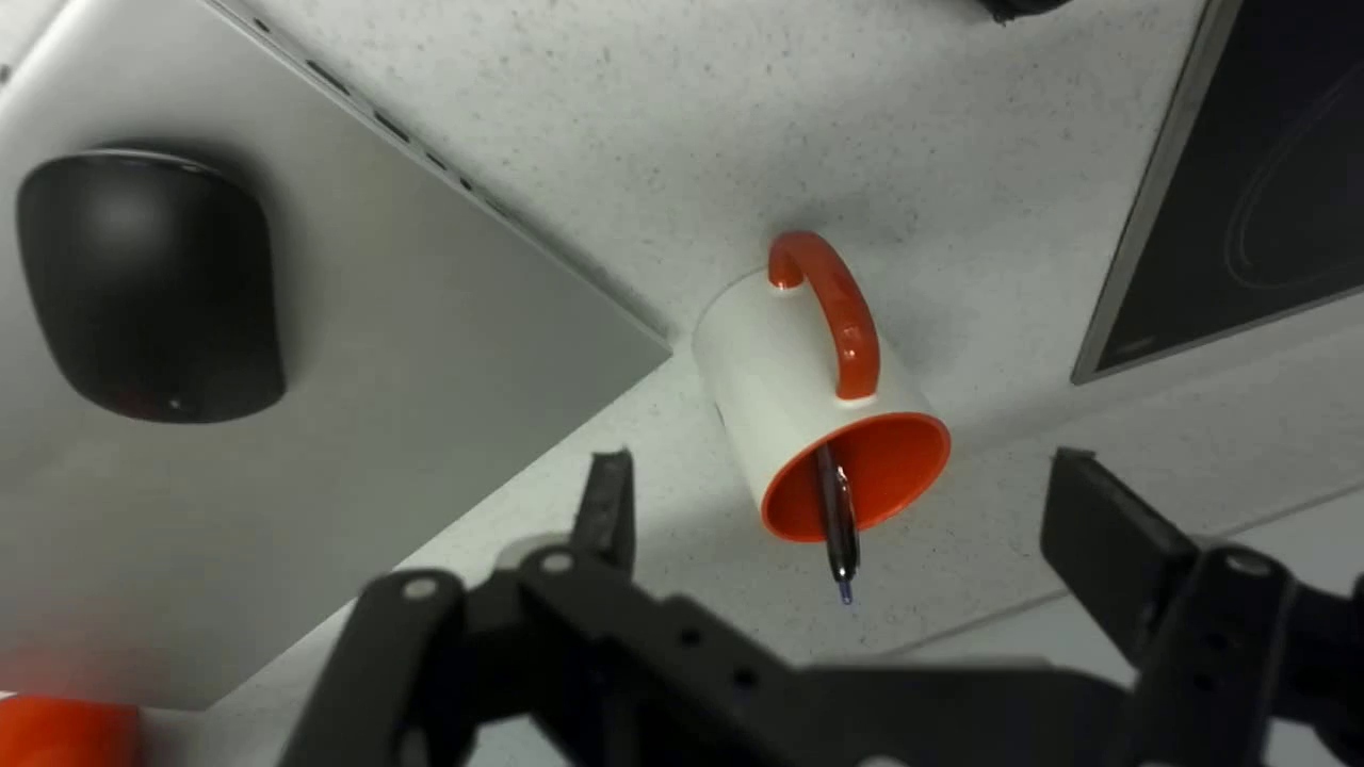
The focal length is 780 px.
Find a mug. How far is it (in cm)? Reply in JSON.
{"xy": [812, 387], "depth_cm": 30.4}
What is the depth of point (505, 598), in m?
0.12
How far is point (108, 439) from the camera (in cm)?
29.6
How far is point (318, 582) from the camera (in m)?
0.40
